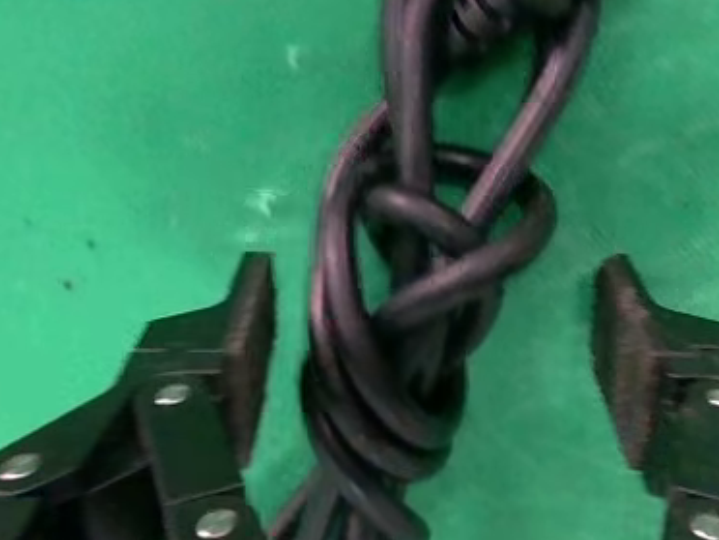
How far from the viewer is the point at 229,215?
19.2 centimetres

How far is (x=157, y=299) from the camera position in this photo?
0.652 ft

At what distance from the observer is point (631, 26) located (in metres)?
0.173

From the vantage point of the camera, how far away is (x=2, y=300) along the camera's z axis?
0.201 metres

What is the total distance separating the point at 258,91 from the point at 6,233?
2.70 inches

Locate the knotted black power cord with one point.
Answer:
(402, 343)

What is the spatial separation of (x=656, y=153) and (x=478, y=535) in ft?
0.342

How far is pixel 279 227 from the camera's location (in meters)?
0.192

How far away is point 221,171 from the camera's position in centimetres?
18.9

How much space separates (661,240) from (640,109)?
3.0cm

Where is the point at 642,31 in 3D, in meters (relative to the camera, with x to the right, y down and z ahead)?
(0.059, -0.050, 0.173)

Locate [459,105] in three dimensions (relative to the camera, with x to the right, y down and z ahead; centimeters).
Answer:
(2.2, -3.6, 18.3)

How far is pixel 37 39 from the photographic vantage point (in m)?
0.181

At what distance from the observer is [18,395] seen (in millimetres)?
207

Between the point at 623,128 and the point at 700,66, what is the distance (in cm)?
2.0
